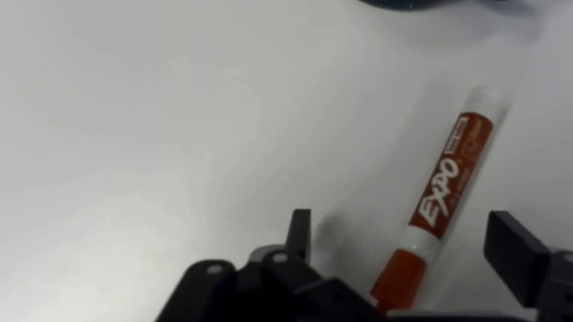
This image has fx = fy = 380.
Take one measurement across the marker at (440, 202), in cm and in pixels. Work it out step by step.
True span ≈ 1.7 cm
Edge pixels: (422, 193), (455, 209)
Span in the image = √((455 − 422)² + (209 − 193)²) = 37 px
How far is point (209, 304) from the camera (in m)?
0.096
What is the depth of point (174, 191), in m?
0.182
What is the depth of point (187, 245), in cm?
17.6
